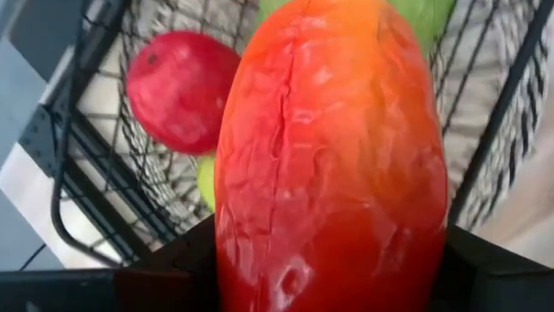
| viewer distance to the surface at 448,35 | 22.9 centimeters. |
| viewer distance to the orange-red pepper at pixel 330,157 | 6.1 centimeters. |
| viewer distance to the red apple at pixel 180,89 | 17.4 centimeters. |
| viewer distance to the surface at 72,234 | 38.3 centimeters. |
| viewer distance to the surface at 17,178 | 40.3 centimeters. |
